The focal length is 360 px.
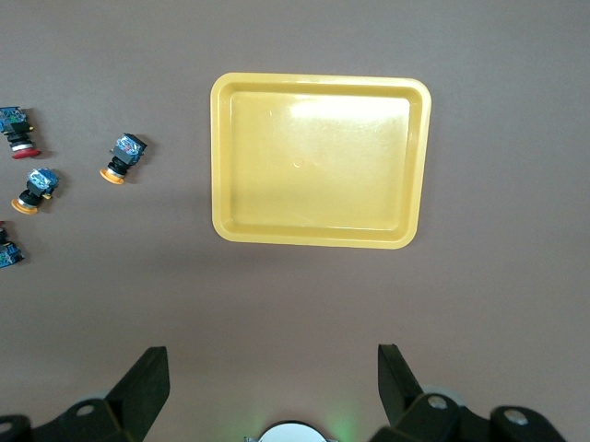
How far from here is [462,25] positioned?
1.717 feet

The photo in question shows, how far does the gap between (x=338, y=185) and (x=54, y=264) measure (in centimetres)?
53.4

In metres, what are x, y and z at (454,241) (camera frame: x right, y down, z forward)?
(0.264, 0.032, 0.599)

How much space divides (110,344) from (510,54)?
2.783ft

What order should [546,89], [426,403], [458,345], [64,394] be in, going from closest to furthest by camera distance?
[426,403] → [546,89] → [458,345] → [64,394]

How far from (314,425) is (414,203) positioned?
1.554 feet

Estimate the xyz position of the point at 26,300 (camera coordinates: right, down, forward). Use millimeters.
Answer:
(-511, 148, 666)

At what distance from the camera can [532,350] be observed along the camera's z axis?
2.089ft

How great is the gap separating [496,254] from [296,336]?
0.377 metres

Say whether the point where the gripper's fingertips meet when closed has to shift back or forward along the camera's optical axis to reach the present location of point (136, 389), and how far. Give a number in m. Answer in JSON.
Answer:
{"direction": "back", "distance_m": 0.044}

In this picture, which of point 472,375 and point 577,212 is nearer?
point 577,212

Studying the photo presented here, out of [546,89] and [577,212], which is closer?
[546,89]

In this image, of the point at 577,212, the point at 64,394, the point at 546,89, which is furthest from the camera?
the point at 64,394

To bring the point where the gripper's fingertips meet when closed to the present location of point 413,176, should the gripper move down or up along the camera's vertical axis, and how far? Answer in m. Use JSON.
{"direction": "up", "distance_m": 0.132}

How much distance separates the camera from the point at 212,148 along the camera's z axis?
558mm

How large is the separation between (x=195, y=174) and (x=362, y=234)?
296 millimetres

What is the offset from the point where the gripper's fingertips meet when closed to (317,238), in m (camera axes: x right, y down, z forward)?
(0.044, -0.034, 0.419)

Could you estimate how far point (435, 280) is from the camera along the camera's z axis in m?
0.616

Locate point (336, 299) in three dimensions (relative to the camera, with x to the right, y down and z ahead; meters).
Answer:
(0.069, 0.137, 0.634)

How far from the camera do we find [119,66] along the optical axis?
56.4 cm

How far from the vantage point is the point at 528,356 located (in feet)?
2.099

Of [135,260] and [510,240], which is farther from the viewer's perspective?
[135,260]

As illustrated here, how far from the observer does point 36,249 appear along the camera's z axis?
64.2cm

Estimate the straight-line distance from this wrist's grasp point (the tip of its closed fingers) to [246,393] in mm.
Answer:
596

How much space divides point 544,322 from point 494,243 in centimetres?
17.8

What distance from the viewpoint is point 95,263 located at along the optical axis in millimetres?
643

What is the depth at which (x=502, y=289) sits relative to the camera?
0.614 meters
